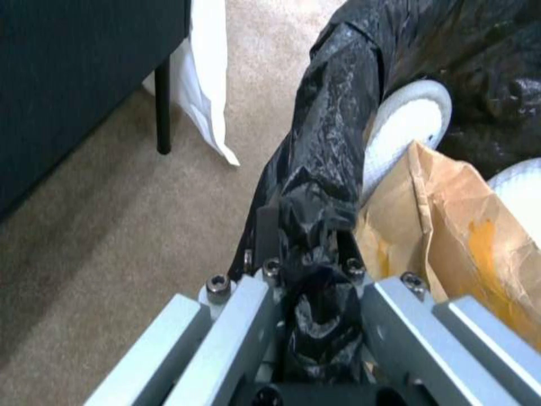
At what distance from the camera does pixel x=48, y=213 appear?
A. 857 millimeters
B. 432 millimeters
B. 432 millimeters
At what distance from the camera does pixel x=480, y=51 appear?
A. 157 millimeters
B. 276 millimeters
A. 157 millimeters
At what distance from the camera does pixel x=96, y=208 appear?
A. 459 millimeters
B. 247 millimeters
A. 459 millimeters
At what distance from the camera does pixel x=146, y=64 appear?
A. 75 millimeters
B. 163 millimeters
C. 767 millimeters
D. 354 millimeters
D. 354 millimeters
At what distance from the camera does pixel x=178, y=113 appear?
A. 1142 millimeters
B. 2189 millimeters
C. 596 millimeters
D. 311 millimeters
C. 596 millimeters
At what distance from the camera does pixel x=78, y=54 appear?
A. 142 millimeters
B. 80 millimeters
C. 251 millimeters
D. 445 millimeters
C. 251 millimeters
